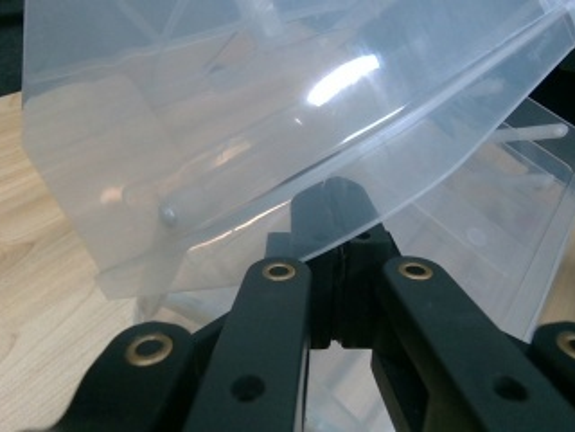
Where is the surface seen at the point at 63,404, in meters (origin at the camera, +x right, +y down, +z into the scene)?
(-0.148, 0.125, 0.259)

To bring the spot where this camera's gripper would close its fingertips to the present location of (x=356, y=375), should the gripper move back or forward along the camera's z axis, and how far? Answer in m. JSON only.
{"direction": "forward", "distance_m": 0.209}

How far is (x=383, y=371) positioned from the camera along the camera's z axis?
7.8 centimetres

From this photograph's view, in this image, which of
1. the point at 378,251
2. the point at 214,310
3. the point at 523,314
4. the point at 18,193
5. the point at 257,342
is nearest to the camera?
the point at 257,342

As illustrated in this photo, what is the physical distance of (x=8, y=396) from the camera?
10.05 inches

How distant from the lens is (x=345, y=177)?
0.096m

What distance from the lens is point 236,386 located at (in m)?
0.052

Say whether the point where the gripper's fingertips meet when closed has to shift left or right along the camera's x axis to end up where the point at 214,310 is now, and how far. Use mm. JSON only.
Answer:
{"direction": "left", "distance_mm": 62}

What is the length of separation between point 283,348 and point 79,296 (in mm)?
296

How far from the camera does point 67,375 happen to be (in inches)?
10.62

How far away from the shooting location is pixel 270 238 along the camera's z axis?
9.4 cm

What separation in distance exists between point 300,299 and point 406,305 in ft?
0.061

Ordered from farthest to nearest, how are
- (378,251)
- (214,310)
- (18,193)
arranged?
(18,193)
(214,310)
(378,251)

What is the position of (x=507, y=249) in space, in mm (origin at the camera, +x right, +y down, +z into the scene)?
(247, 37, 430)

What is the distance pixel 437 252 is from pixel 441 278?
1.168 ft

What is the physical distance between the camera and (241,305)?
6.9 centimetres

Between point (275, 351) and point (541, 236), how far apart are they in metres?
0.495

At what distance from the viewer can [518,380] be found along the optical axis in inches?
1.99

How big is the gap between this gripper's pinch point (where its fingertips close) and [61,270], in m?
0.281

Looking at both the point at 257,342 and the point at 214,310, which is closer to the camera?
the point at 257,342

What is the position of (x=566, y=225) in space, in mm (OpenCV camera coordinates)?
(333, 12, 455)

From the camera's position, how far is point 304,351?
0.062m

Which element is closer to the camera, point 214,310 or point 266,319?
point 266,319

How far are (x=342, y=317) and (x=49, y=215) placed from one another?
33.3 centimetres

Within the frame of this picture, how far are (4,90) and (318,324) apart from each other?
1614 millimetres

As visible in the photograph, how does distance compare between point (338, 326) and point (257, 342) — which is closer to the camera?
point (257, 342)

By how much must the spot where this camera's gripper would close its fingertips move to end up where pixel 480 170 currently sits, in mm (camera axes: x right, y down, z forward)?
(242, -54, 388)
